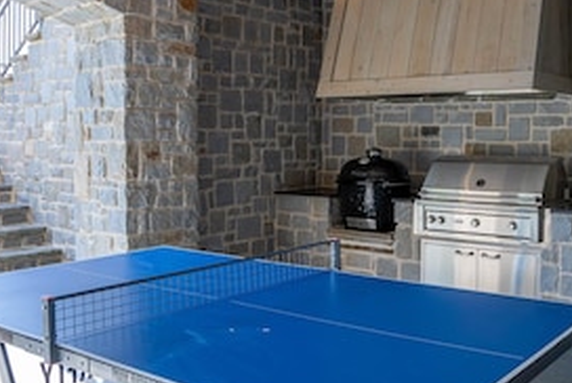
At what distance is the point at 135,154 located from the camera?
15.5ft

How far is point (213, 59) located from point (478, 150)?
2262 millimetres

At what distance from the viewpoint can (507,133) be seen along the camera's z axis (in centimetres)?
508

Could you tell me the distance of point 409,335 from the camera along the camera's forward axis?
1921 mm

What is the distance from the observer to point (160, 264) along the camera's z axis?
10.3 feet

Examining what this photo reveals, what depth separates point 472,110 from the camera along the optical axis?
528 cm

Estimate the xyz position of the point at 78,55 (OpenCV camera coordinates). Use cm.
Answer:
(-147, -99, 502)

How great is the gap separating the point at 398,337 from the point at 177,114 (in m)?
3.36

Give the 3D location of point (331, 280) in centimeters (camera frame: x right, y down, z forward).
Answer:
(19, 36, 271)

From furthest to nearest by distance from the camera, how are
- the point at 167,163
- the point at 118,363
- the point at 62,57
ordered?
the point at 62,57
the point at 167,163
the point at 118,363

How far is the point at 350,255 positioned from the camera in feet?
17.8

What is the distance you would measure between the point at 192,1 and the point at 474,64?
211 cm

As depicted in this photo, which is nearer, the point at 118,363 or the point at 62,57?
the point at 118,363

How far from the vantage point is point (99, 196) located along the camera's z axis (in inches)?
194

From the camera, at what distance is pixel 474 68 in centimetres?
443

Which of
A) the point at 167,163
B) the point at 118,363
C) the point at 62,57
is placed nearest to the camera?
the point at 118,363

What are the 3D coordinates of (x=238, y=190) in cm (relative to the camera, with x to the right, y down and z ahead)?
(-37, -2, 567)

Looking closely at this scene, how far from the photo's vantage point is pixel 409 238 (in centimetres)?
500

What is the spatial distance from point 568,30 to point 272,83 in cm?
255

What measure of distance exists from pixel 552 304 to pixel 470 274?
101 inches

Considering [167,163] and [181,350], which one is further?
[167,163]

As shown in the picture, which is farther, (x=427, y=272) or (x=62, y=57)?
(x=62, y=57)

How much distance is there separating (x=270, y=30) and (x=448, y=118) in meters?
1.75
